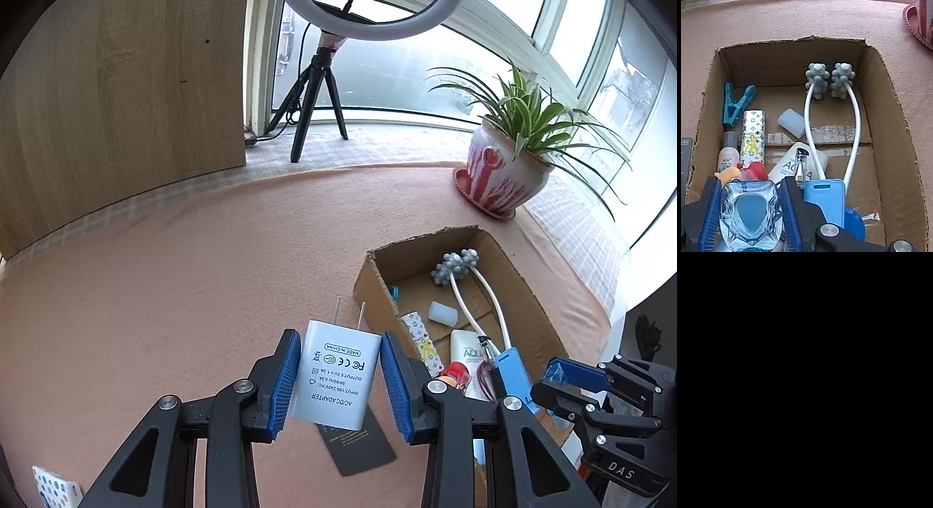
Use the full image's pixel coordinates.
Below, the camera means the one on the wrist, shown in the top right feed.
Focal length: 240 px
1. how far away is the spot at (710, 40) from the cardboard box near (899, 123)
285 mm
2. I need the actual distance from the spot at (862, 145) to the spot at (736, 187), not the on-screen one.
171 mm or so.
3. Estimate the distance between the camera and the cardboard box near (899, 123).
It's about 202 mm away.
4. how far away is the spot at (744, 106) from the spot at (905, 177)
It comes to 173 mm.
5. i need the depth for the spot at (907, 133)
It's 190 mm away.
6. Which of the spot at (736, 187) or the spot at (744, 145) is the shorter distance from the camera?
That's the spot at (736, 187).
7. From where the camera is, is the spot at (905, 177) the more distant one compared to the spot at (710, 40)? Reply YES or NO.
NO
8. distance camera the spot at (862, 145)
That's 250 mm.
